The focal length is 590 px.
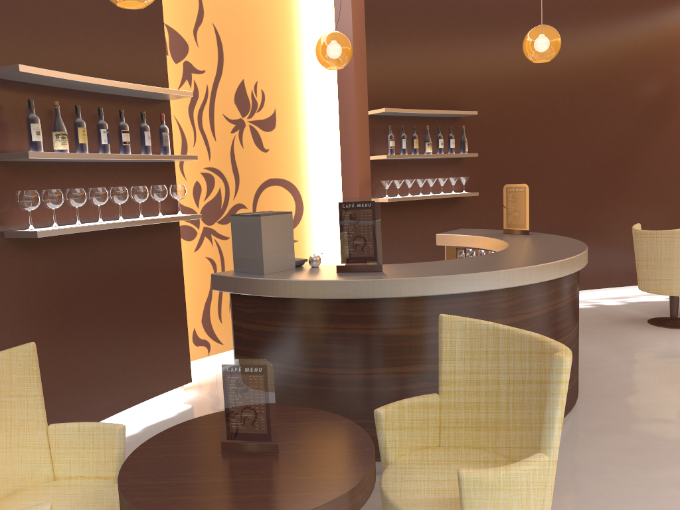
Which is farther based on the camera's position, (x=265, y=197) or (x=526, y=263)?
(x=265, y=197)

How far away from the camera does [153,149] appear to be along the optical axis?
4217 mm

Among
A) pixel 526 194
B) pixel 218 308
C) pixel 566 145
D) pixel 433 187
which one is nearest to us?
pixel 526 194

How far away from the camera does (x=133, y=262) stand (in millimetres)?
4094

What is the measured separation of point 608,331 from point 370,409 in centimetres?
370

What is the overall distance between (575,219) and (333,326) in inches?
202

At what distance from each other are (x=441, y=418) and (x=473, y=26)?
17.1 feet

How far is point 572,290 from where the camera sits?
3.66 meters

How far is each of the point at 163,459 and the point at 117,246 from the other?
227 centimetres

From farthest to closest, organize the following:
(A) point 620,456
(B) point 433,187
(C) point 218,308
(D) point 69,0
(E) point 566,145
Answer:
(E) point 566,145
(B) point 433,187
(C) point 218,308
(D) point 69,0
(A) point 620,456

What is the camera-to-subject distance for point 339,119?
7.19m

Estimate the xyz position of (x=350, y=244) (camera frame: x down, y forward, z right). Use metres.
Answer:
(-0.06, 3.26, 0.06)

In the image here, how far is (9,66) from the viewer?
306 centimetres

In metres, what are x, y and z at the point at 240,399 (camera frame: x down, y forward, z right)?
(0.50, 2.05, -0.35)

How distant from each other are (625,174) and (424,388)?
550 cm

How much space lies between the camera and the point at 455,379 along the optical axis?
2.51m

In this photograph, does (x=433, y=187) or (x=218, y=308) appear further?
(x=433, y=187)

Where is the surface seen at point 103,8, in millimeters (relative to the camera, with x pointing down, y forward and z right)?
(-1603, 3836, -1542)

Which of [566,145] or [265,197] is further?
[566,145]

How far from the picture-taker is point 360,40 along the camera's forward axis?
5.83 meters

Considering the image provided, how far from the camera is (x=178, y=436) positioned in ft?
7.29

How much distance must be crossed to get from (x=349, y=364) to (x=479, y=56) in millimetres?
4676

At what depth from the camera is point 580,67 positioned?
23.1 feet
